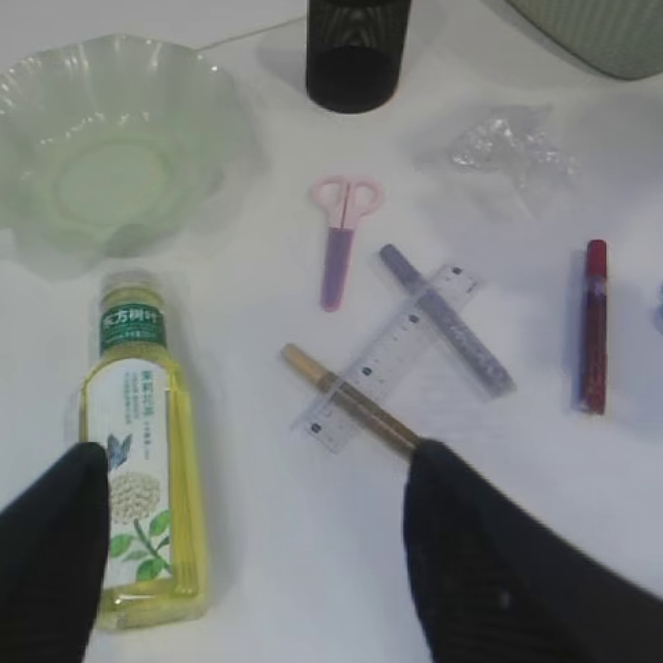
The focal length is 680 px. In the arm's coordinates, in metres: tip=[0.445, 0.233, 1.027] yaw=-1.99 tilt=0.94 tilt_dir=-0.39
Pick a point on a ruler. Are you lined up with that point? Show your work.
Ruler: at (406, 334)
Spot straight below the gripper: (268, 661)
Offset right in the picture: about 0.091 m
Offset up in the picture: about 0.187 m
Picture right, in the arm's axes = (cos(yaw), sin(yaw)) = (cos(-1.99), sin(-1.99)) = (-0.407, -0.913)
Picture up, in the arm's axes = (-sin(yaw), cos(yaw)) = (0.913, -0.407)
Move = offset right * picture right + offset up * picture up = 0.091 * (-0.407, -0.913) + 0.187 * (0.913, -0.407) = (0.134, -0.159) m
New position = tip + move = (0.445, 0.233) + (0.134, -0.159) = (0.579, 0.074) m
Length of the move = sqrt(0.134^2 + (-0.159)^2) = 0.208 m
Lined up (within 0.02 m)? 0.208 >= 0.02, so no
